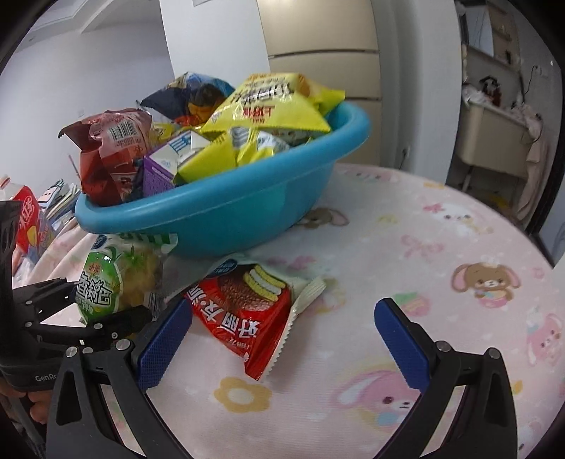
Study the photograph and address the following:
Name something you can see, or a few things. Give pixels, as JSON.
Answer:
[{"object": "blue basin", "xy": [225, 208]}]

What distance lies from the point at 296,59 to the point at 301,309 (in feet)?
3.457

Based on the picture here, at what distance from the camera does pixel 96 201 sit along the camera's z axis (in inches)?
5.62

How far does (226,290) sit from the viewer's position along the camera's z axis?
0.451 ft

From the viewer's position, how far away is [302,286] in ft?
0.478

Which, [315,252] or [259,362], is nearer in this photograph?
[259,362]

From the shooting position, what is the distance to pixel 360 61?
2.258 ft

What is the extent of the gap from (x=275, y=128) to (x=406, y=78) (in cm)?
137.3

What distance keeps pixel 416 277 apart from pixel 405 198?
0.116 m

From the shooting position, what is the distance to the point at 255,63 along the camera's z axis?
1156 millimetres

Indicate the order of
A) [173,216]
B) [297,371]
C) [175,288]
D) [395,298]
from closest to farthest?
[173,216]
[297,371]
[395,298]
[175,288]

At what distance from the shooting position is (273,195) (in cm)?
14.2

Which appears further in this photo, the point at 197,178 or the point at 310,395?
the point at 197,178

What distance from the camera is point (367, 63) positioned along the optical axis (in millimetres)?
686

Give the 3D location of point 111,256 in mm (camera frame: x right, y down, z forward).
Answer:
(-123, 15, 121)

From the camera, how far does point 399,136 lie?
127.6 centimetres

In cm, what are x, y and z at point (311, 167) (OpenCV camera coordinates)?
(1.6, -3.6, 11.0)

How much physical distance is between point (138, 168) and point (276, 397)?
197 millimetres
